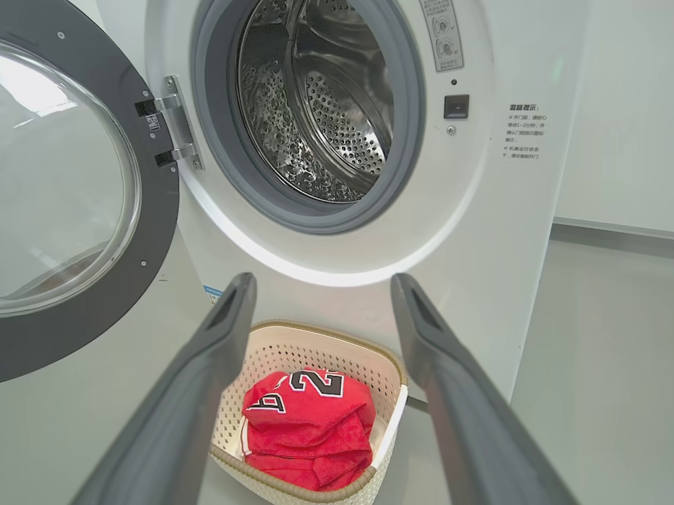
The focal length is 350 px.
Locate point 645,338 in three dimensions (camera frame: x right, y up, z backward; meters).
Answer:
(0.550, -0.154, -0.648)

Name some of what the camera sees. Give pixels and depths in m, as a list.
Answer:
- perforated steel drum (324,104): 0.737 m
- hinge (174,122): 0.476 m
- grey gasket (236,167): 0.501 m

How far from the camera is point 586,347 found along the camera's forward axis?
0.645 metres

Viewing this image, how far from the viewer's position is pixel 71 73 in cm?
34.4

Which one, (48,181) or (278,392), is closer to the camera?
(48,181)

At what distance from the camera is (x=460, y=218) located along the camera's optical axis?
1.179 feet

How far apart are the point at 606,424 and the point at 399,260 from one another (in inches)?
15.85

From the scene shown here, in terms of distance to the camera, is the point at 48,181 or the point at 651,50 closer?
the point at 48,181

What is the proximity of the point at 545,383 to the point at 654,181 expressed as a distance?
0.534 meters

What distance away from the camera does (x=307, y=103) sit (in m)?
0.738

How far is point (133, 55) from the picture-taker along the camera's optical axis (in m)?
0.436

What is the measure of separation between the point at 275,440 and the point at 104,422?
36.8 cm

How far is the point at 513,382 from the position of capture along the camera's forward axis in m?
0.443

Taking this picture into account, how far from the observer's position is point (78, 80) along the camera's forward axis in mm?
351

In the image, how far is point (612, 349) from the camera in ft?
2.085

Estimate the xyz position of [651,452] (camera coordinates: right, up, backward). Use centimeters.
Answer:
(42.2, -27.0, -48.0)

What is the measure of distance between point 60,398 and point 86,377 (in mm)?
58

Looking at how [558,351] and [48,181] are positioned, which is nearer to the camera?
[48,181]
